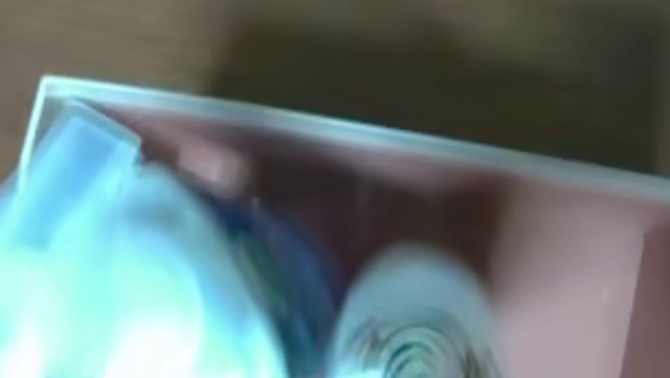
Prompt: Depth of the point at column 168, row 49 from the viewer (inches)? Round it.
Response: 12

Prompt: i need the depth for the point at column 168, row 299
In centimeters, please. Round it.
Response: 15

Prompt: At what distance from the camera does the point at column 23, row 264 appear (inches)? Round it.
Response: 5

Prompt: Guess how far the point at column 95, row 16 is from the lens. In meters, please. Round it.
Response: 0.31

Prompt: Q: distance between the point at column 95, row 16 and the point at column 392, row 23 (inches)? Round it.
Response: 5

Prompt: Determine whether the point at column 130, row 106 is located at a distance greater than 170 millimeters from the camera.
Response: yep

